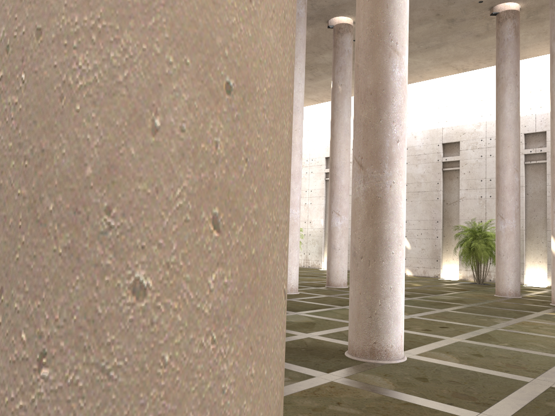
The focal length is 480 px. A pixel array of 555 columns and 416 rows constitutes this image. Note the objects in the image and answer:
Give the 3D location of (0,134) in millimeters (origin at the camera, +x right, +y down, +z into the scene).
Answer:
(-473, -126, 820)

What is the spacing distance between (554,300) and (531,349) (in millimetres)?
7998

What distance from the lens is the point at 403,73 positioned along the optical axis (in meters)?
7.05

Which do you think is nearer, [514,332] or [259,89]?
[259,89]

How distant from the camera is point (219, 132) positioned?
900 mm

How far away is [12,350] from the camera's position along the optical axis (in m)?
0.78

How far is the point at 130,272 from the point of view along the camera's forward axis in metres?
0.81

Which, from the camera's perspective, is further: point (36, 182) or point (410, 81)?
point (410, 81)

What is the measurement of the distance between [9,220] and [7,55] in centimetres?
29

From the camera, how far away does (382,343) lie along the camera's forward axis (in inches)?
262

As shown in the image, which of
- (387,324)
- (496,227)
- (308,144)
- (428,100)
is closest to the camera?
(387,324)

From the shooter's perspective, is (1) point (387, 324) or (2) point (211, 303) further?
(1) point (387, 324)

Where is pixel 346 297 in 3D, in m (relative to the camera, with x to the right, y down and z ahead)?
(2.13, 2.77, 14.93)

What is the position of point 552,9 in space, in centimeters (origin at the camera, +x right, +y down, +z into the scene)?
(876, -633, 1530)

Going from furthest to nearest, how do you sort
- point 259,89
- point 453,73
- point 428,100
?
point 428,100
point 453,73
point 259,89

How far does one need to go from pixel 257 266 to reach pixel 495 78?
27101mm

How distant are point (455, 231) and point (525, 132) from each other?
6028mm

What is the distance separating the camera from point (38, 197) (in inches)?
31.4

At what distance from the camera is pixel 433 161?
26.6 m

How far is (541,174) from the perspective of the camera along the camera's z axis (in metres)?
23.0

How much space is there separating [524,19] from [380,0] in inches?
574

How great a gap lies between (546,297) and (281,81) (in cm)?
1893

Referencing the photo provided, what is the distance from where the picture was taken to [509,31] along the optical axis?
17286 millimetres
